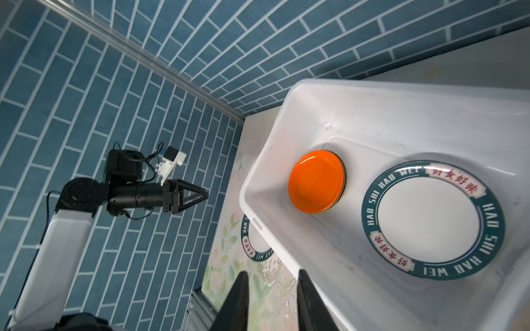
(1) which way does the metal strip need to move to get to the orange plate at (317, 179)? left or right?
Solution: right
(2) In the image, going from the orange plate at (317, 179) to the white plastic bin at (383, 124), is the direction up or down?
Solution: up
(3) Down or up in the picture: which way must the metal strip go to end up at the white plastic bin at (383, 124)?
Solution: down
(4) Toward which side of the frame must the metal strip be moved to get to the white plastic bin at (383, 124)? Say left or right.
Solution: right
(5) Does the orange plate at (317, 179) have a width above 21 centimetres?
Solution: no
